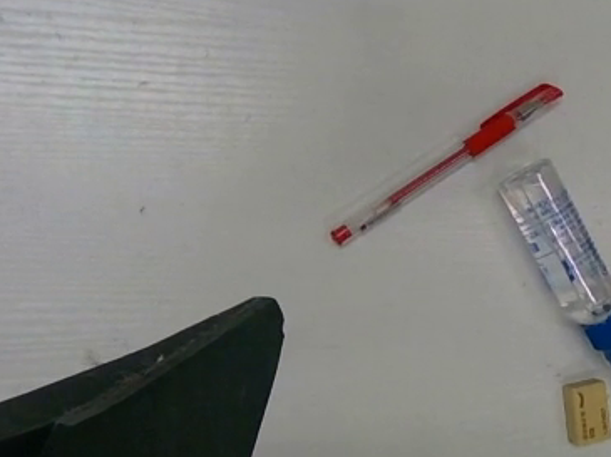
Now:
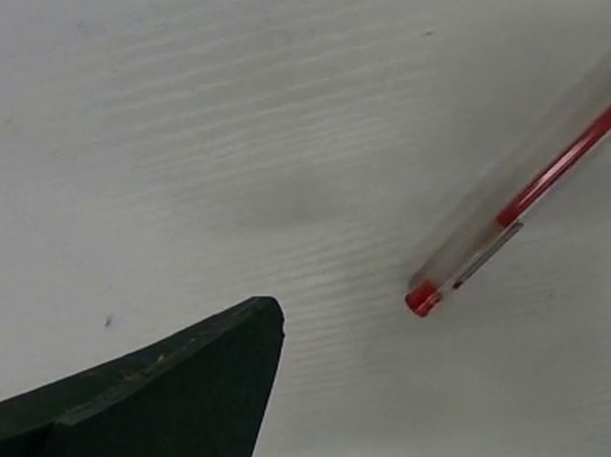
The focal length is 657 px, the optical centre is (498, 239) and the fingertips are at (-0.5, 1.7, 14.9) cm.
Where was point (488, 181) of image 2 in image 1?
[387, 178]
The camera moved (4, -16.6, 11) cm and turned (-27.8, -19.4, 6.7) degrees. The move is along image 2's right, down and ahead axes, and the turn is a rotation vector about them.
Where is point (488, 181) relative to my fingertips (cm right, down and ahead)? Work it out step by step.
Same point in image 1: (387, 178)
Lens distortion: small
Without the rotation = (387, 178) rotated by (27.8, 19.4, -6.7) degrees = (587, -189)
Disparity in y = -189 - 181 = -370 px
Pixels from centre = -189 - 239 = -428 px
Depth = (focal length · move down - pixels from centre · move ahead) / disparity = (657 · (-16.6) - (-428) · 11) / (-370) = (-10906.2 - (-4708)) / (-370) = -6198.2 / (-370) = 16.8 cm
Right of the camera = (x - centre x) · depth / focal length = (488 - 498) · 16.8 / 657 = -0.3 cm
Down from the camera = (y - centre y) · depth / focal length = (181 - 239) · 16.8 / 657 = -1.5 cm
Offset = (right, down, depth) - fingertips = (-0.3, -1.5, 16.8) - (-0.5, 1.7, 14.9) = (0.2, -3.2, 1.9) cm
Between the fingers? no
